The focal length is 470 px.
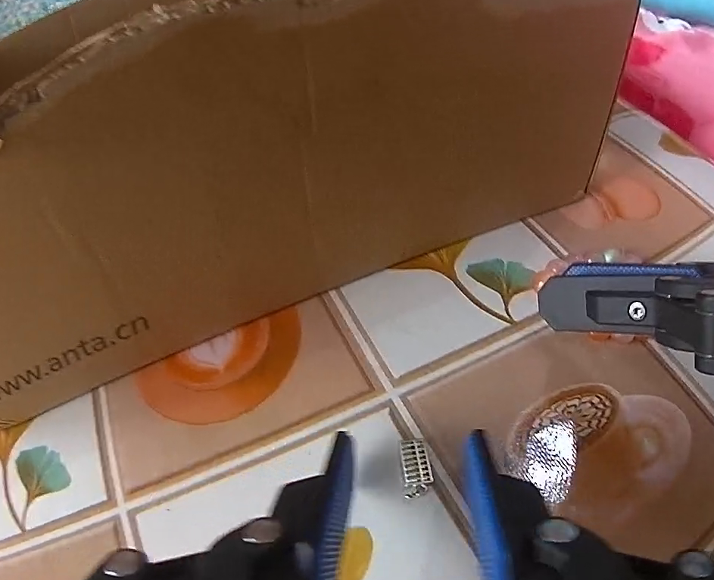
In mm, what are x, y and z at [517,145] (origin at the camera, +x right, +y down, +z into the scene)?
(60, -57, 164)

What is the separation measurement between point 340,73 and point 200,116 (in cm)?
3.9

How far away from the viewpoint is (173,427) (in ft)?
0.463

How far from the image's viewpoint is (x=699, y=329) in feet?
0.270

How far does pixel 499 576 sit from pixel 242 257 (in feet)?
0.386

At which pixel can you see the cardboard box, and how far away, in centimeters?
(255, 168), 12.7 centimeters

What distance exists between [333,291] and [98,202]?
9.4 cm

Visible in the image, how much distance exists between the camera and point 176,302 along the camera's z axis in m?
0.145

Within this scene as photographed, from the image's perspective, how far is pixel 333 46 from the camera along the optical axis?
110mm

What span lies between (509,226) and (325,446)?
0.125m

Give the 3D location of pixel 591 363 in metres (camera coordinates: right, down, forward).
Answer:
(0.081, 0.025, 0.145)

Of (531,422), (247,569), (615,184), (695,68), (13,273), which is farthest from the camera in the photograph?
(695,68)

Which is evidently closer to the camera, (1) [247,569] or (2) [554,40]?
(1) [247,569]

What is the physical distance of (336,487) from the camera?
93mm

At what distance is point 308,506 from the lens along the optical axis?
0.085m

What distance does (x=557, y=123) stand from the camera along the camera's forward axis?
0.539 feet

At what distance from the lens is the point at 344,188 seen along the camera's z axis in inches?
5.76

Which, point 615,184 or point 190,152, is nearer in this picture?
point 190,152
